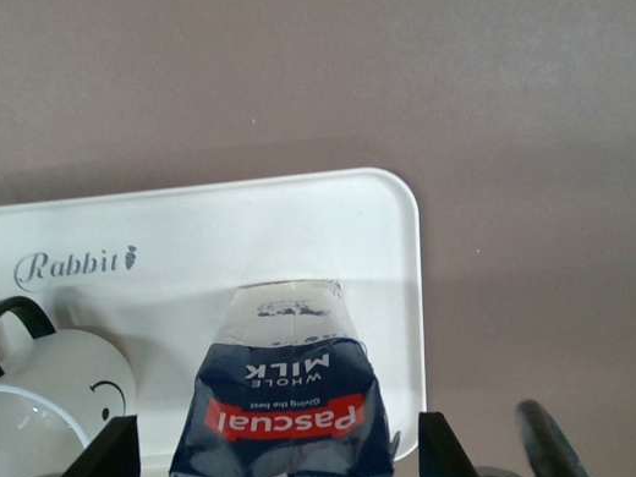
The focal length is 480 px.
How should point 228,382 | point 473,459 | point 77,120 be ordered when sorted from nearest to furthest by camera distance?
point 228,382 < point 77,120 < point 473,459

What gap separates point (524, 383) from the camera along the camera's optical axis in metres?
0.354

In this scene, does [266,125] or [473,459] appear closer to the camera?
[266,125]

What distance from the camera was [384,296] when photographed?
328 millimetres

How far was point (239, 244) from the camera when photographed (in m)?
0.314

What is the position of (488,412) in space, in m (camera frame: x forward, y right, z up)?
(0.359, 0.130, -0.133)

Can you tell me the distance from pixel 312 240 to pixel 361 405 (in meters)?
0.164

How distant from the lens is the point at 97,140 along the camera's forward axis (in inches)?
11.79

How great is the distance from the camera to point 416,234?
0.318 meters

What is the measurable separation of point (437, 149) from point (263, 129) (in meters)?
0.113

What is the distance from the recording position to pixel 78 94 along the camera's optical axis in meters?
0.293

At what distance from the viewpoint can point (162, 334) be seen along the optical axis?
0.327m

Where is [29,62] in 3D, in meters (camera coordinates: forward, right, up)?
(0.288, -0.177, 0.108)

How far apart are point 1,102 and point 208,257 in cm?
16.1

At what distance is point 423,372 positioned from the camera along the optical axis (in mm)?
344

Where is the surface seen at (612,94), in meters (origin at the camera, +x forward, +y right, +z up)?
(0.307, 0.189, 0.092)

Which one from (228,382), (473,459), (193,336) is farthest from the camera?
(473,459)

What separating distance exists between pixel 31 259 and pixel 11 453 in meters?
0.125

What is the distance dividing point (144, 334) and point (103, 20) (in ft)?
0.668

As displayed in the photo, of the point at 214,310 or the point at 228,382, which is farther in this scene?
the point at 214,310

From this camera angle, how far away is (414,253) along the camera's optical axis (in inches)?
12.66

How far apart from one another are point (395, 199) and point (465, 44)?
0.104 meters

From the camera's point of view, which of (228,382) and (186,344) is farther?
(186,344)
